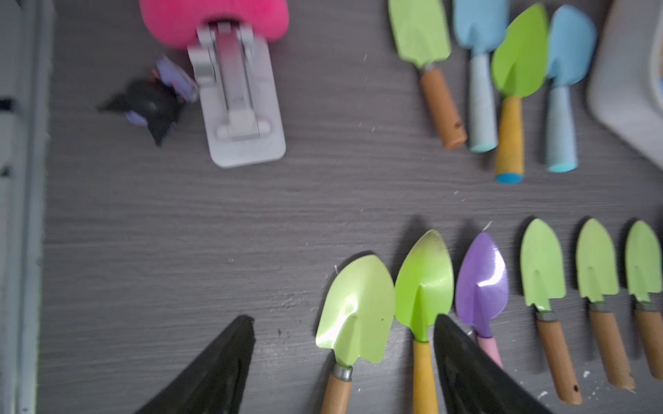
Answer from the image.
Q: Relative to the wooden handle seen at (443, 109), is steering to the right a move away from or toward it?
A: toward
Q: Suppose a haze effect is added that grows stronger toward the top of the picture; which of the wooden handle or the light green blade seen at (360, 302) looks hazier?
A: the wooden handle
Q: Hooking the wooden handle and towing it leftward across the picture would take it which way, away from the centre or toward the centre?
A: toward the centre
